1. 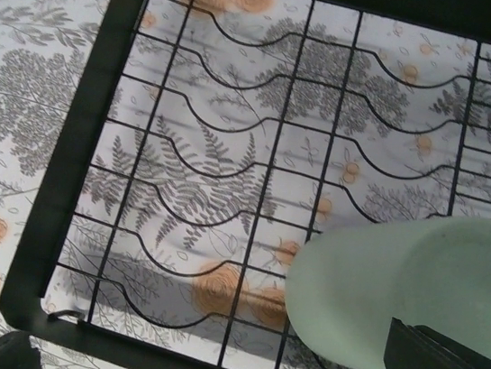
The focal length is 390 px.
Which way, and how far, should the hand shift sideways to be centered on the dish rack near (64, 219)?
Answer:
left by 112 millimeters
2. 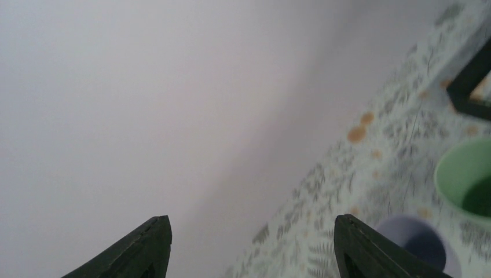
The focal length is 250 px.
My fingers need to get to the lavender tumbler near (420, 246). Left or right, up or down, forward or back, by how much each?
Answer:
right by 225 millimeters, down by 196 millimeters and forward by 168 millimeters
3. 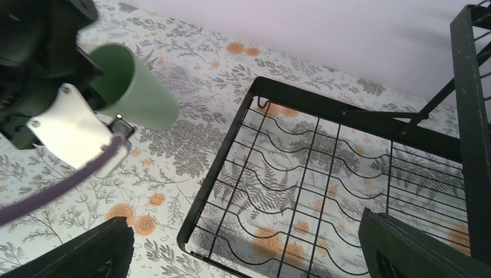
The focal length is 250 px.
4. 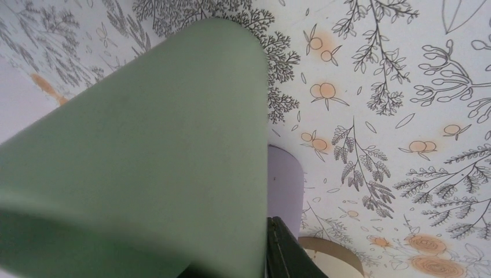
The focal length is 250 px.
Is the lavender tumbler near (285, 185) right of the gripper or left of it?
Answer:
right
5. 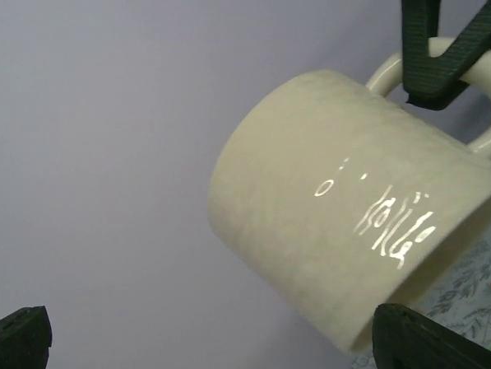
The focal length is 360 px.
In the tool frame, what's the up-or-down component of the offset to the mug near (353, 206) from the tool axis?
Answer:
up by 15 millimeters
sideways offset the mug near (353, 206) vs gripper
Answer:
right by 52 millimeters
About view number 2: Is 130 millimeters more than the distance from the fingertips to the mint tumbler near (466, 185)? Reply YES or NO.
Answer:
NO
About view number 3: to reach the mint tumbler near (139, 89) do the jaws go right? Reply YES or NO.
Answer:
NO
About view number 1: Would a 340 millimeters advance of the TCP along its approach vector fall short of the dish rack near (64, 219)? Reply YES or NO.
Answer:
NO
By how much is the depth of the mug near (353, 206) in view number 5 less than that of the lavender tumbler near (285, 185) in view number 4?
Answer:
57 millimeters
